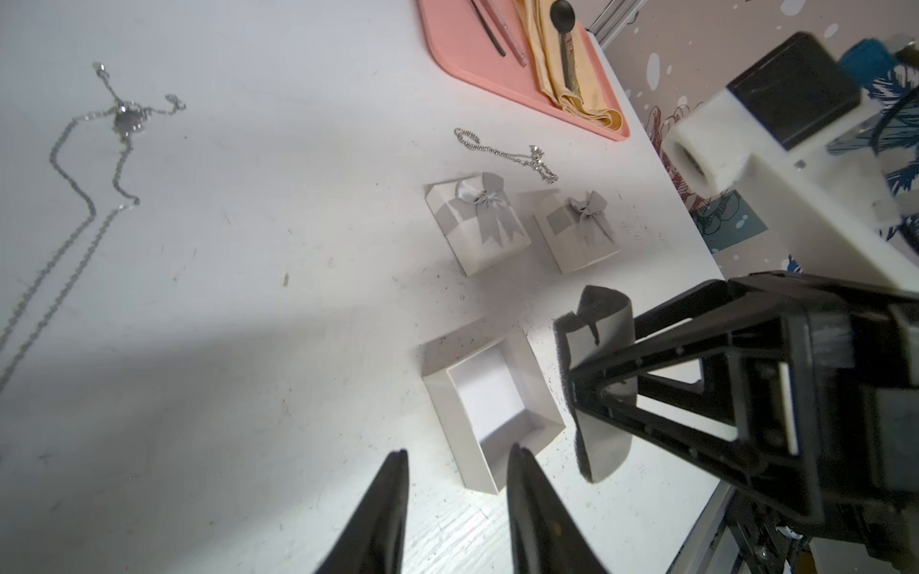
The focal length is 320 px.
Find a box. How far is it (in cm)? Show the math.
Pixel: (493, 401)
Endpoints: (447, 438), (550, 392)
Size in the image = sqrt((550 - 447)^2 + (438 - 392)^2) = 113 px
True size: about 8.1 cm
Distance = focal length * true size / size in the image = 320 * 8.1 / 113 = 22.9 cm
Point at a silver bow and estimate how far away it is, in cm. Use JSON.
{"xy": [591, 208], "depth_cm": 33.6}
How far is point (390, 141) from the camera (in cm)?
28.1
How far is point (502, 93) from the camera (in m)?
0.40
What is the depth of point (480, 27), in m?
0.43
